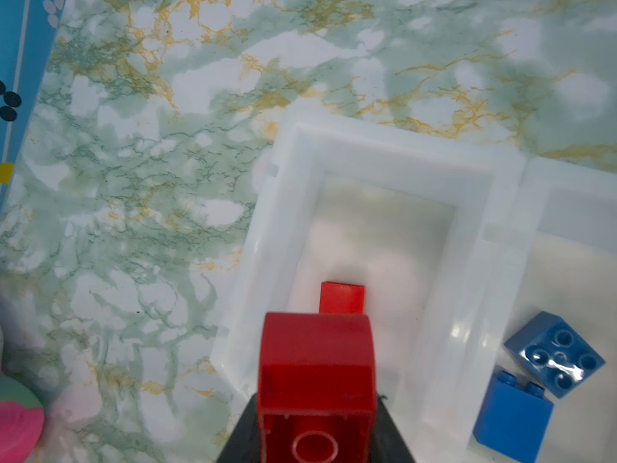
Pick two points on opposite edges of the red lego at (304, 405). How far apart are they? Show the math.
Actual size ≈ 3.1 cm
Edges: (257, 405), (376, 407)
Size in pixels = sqrt((376 - 257)^2 + (407 - 405)^2) = 119 px
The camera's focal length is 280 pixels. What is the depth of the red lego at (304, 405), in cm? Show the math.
Distance from the camera = focal length * actual size / size in pixels = 280 * 3.1 / 119 = 7.3 cm
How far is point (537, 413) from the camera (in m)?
0.17
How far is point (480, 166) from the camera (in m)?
0.13
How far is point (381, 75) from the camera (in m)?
0.22
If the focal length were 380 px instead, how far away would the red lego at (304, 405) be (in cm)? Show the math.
Distance from the camera = focal length * actual size / size in pixels = 380 * 3.1 / 119 = 9.9 cm
